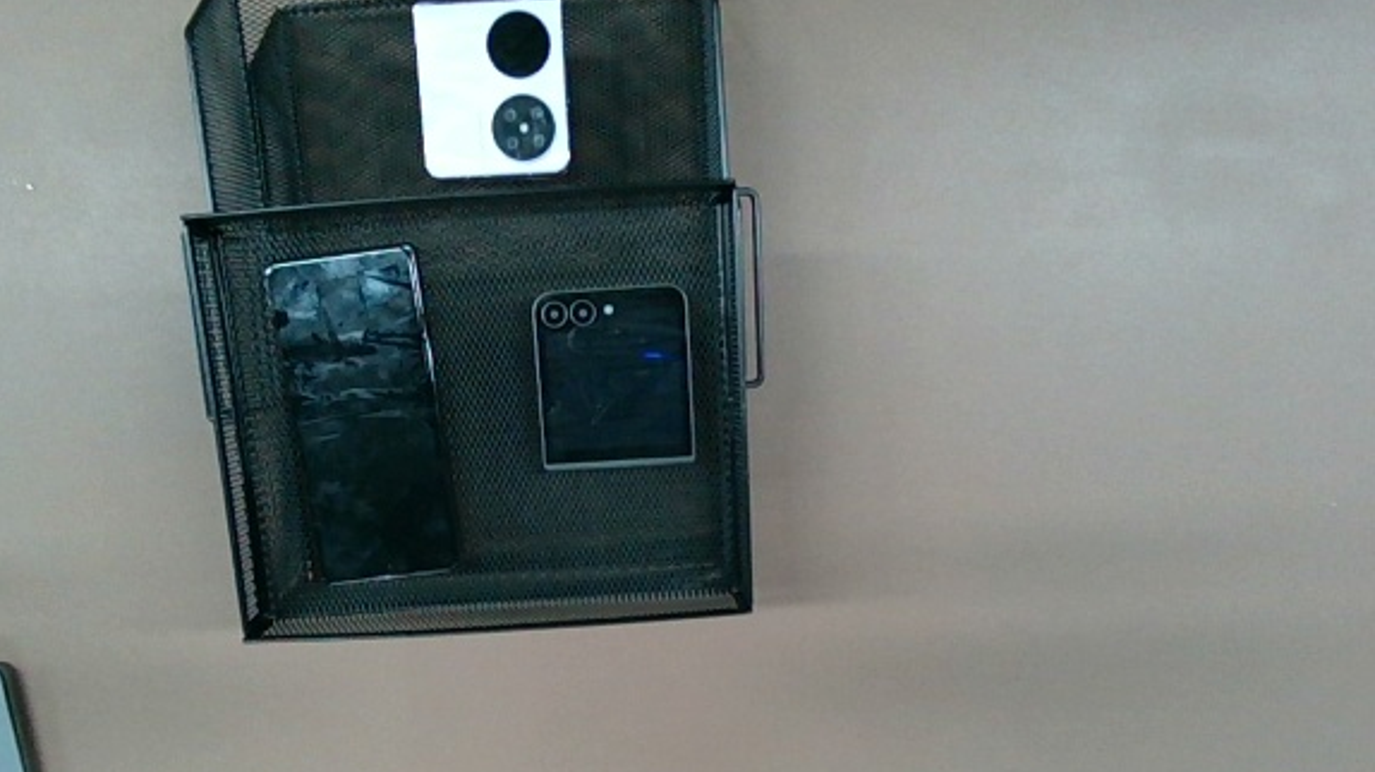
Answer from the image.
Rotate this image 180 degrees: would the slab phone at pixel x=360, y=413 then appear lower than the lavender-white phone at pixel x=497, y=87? no
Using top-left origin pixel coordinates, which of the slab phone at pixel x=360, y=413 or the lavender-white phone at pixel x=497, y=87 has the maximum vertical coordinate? the slab phone
